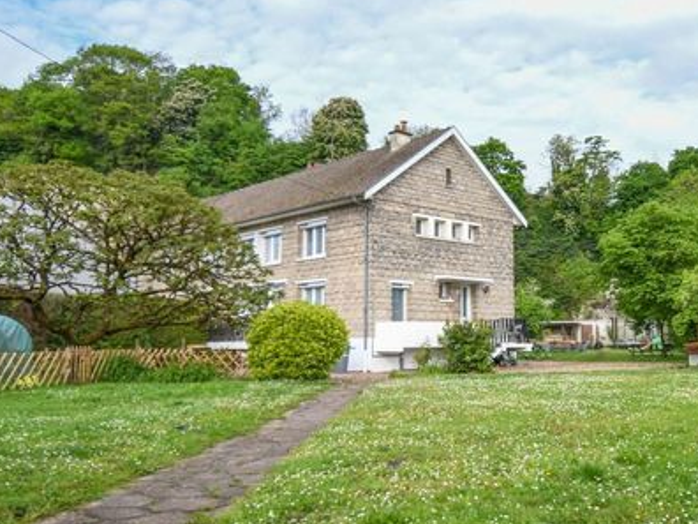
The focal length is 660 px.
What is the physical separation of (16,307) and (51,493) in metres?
20.2

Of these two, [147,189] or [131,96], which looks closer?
[147,189]

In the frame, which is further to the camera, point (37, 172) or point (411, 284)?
point (411, 284)

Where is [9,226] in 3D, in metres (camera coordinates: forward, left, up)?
(21.19, 9.69, 1.00)

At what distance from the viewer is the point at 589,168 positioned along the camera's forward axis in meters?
61.3

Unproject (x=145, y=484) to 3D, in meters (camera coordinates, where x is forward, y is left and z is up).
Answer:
(6.75, 1.92, -2.15)

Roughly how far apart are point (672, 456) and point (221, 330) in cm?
2599

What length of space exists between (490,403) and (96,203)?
15261 mm

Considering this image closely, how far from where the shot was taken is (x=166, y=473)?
23.7 ft

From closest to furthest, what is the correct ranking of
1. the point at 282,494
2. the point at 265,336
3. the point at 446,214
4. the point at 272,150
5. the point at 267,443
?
1. the point at 282,494
2. the point at 267,443
3. the point at 265,336
4. the point at 446,214
5. the point at 272,150

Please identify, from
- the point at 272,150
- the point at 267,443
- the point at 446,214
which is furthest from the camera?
the point at 272,150

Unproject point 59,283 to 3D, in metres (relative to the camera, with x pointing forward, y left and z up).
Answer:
(23.11, 9.14, -0.71)

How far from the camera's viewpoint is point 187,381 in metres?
19.9

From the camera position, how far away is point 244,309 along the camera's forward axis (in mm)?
23562

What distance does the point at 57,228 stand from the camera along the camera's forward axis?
22.3 meters

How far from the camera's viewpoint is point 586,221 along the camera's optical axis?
58.3 m

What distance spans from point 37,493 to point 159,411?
222 inches

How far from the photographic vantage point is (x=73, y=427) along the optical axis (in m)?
9.98

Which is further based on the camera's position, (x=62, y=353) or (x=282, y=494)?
(x=62, y=353)

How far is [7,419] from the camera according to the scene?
36.7 ft

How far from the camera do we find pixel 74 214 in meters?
21.8

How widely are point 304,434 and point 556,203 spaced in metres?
55.8

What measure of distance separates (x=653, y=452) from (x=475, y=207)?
2319 centimetres
